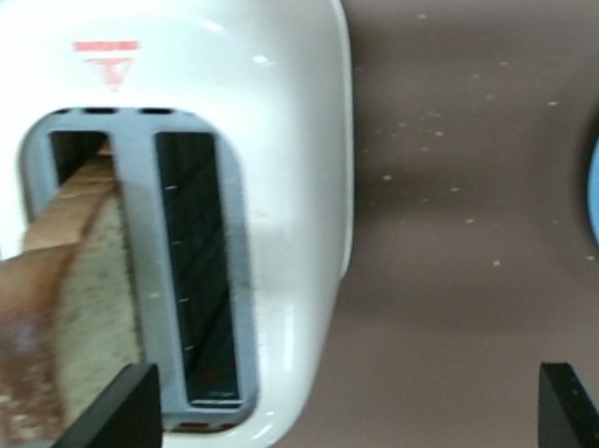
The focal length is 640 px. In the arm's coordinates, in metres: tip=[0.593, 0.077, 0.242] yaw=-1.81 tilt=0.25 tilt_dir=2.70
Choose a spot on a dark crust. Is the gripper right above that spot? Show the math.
Dark crust: pixel (25, 323)
Spot straight below the gripper: (395, 103)
Gap right in the picture ≈ -0.107 m
Gap up in the picture ≈ -0.006 m
Picture right, in the arm's axes = (cos(yaw), sin(yaw)) = (cos(-1.81), sin(-1.81)) = (-0.237, -0.972)
Picture up, in the arm's axes = (-sin(yaw), cos(yaw)) = (0.972, -0.237)
Move = gap right · picture right + gap up · picture up = -0.107 · (-0.237, -0.972) + (-0.006) · (0.972, -0.237) = (0.020, 0.105) m
Target = tip + move = (0.593, 0.077) + (0.020, 0.105) = (0.613, 0.182) m
Distance to move = √(0.020² + 0.105²) = 0.107 m
Lined up (within 0.02 m)? 0.107 ≥ 0.02, so no
